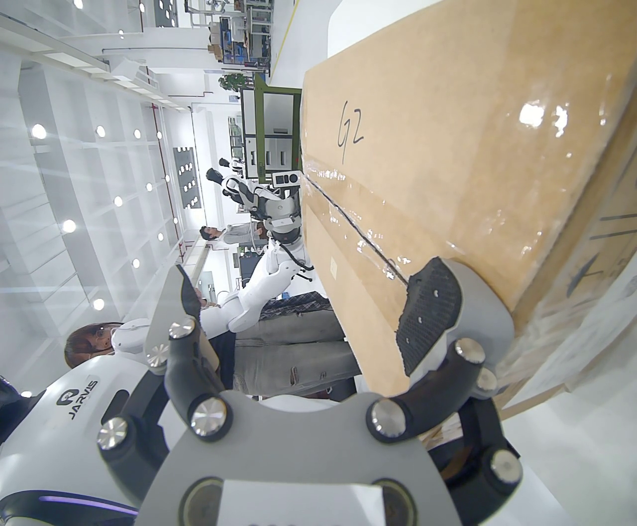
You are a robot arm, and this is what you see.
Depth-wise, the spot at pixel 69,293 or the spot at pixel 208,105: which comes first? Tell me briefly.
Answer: The spot at pixel 69,293 is in front.
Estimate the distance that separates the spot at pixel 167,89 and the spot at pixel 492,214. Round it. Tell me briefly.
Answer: Best guess: 8.3 m.
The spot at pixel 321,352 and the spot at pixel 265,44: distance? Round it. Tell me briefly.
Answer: 6.0 m
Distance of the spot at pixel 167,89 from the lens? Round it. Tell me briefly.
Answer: 6.1 m or so.
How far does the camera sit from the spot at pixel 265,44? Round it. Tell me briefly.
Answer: About 4.7 m.
